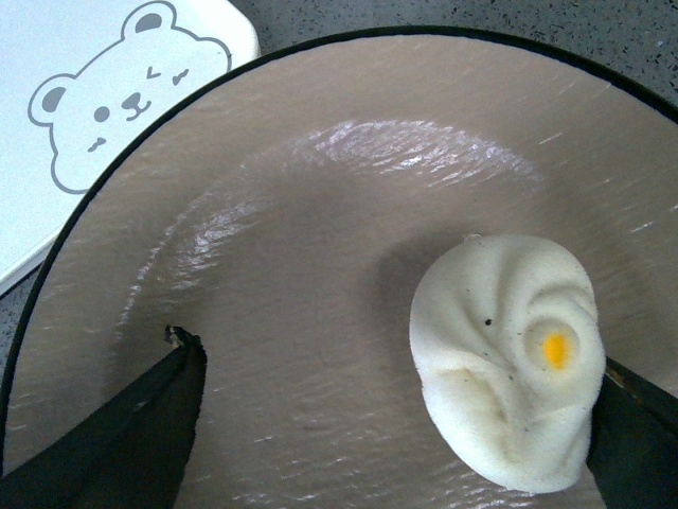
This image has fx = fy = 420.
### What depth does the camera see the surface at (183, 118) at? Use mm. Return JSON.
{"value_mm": 145}

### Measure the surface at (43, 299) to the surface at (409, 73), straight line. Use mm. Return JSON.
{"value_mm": 138}

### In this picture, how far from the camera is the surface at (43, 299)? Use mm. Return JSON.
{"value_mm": 133}

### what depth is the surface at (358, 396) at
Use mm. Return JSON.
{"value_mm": 128}

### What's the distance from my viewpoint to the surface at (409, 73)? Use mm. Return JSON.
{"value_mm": 136}

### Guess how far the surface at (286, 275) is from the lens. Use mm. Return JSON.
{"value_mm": 145}

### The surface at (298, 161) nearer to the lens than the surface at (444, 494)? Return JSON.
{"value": false}

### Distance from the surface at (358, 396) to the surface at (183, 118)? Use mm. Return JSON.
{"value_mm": 109}

